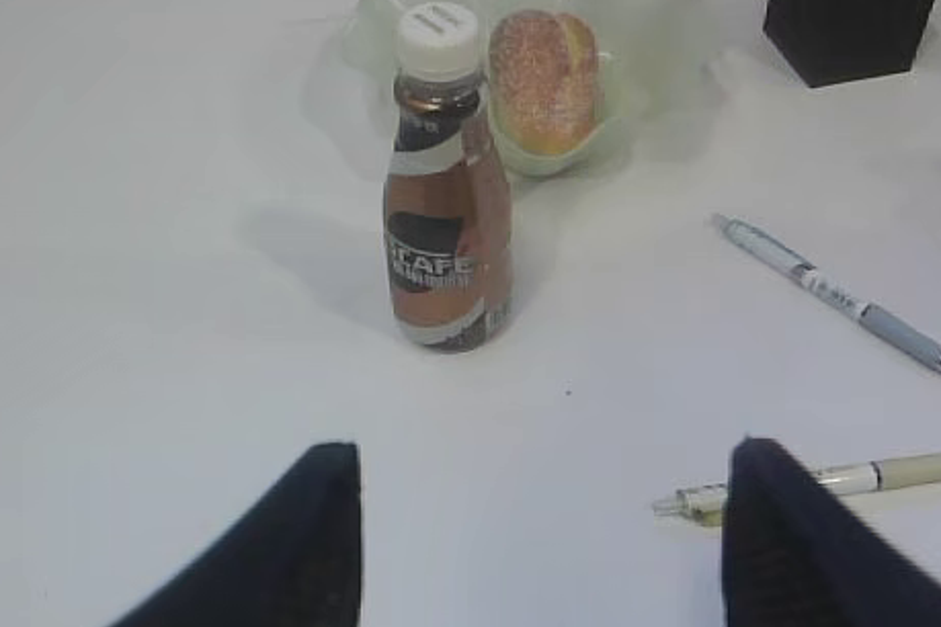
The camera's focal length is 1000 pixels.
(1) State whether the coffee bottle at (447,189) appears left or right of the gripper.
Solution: I'd say left.
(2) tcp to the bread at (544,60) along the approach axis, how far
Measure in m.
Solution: Looks like 0.447 m.
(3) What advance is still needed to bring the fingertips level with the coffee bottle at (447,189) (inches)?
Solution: Roughly 11.5 in.
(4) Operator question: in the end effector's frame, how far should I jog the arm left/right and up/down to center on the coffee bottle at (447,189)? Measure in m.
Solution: Move the gripper 0.036 m to the left and 0.053 m down.
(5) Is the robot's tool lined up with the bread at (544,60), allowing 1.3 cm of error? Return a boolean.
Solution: False
